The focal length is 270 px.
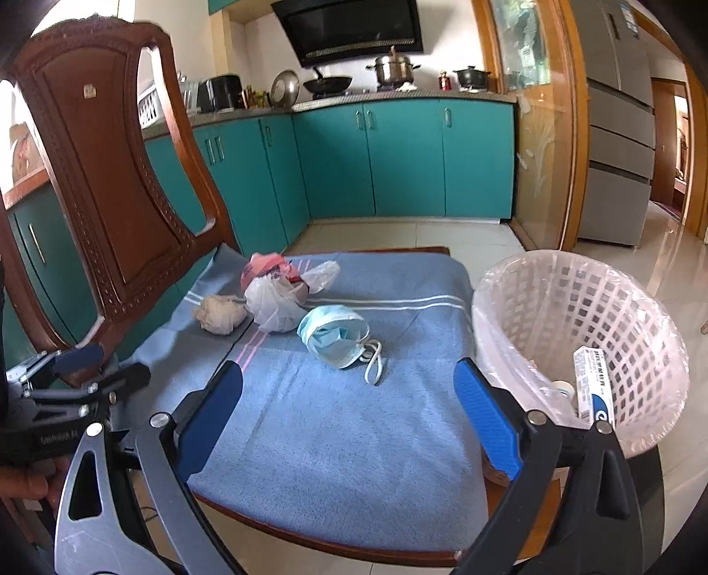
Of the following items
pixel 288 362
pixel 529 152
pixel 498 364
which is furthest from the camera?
pixel 529 152

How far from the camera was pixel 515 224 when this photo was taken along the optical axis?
1.354 metres

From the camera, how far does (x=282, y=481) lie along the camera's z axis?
0.167m

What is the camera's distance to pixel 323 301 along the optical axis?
0.354 m

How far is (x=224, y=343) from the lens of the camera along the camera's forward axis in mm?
318

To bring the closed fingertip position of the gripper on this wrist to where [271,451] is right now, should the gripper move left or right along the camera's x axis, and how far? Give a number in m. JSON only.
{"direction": "left", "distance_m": 0.067}

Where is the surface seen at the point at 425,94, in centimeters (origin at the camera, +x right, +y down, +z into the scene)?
(39.0, -100.4, 111.6)

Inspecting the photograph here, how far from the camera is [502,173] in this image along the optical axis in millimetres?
1272

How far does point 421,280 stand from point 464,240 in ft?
3.754

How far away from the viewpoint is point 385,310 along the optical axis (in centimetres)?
31.9

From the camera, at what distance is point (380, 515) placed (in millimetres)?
136

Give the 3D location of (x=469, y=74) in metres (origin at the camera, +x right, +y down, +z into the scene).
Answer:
(0.764, -1.368, 1.215)

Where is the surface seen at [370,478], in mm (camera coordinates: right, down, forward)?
(15, 140, 163)

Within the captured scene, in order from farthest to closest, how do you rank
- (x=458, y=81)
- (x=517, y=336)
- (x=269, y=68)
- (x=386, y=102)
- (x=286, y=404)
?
1. (x=269, y=68)
2. (x=458, y=81)
3. (x=386, y=102)
4. (x=517, y=336)
5. (x=286, y=404)

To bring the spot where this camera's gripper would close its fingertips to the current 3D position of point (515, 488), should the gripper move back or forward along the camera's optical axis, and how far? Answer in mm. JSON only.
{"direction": "back", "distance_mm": 89}

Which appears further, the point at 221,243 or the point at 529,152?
the point at 529,152

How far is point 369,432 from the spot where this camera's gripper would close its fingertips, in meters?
0.106

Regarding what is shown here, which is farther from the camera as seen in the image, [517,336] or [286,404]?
[517,336]

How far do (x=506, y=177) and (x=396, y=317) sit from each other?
4.732 ft

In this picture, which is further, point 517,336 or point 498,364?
point 517,336

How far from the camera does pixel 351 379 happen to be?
24.7cm

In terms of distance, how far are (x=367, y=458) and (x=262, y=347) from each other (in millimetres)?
181

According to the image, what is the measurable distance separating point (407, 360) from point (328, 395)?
0.081 meters

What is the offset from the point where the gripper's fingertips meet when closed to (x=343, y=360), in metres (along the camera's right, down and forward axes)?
(-0.008, 0.034, 0.129)

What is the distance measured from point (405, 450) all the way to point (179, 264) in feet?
1.294

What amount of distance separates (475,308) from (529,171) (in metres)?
1.304

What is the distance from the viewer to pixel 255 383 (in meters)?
0.258
